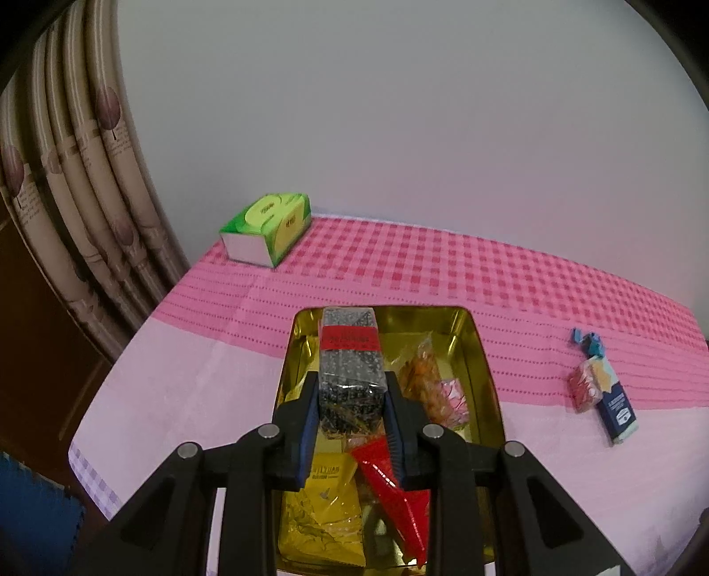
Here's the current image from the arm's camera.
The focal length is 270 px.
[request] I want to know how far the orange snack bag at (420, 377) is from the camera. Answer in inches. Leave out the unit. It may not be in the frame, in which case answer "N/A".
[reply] 9
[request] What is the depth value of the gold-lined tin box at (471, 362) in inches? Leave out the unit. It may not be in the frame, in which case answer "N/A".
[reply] 9
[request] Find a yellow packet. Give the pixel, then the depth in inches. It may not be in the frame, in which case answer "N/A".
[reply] (324, 501), 6 inches
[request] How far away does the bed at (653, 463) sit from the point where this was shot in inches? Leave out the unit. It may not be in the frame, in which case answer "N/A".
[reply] N/A
